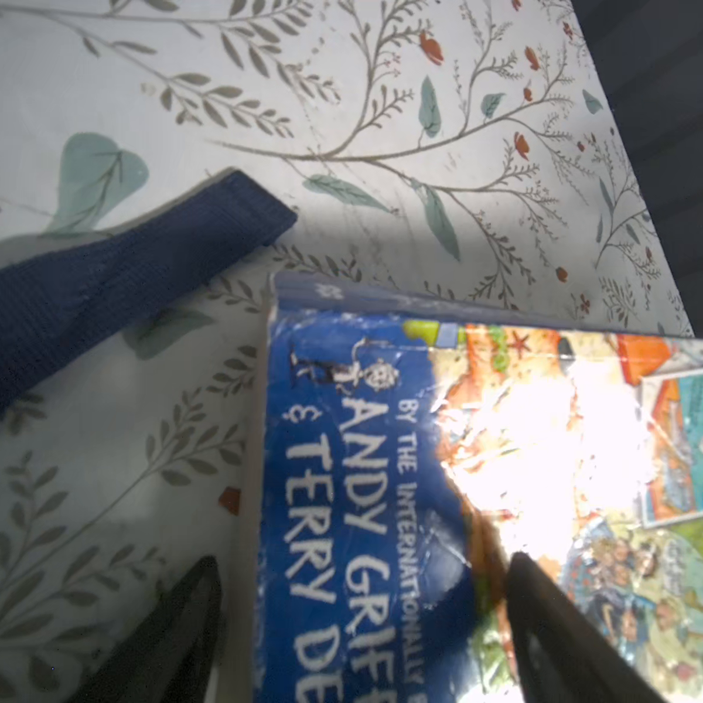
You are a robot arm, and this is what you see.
Up or down, and how much, to bring the fingers in line with the blue book seen at (x=701, y=477) in the wrist camera picture? Measure in cm. 1.2 cm up
With respect to the gripper, is the blue book seen at (x=701, y=477) located on the left or on the right? right
How far must the jaws travel forward to reach the level of the blue book seen at (x=701, y=477)? Measure in cm. approx. 1.8 cm
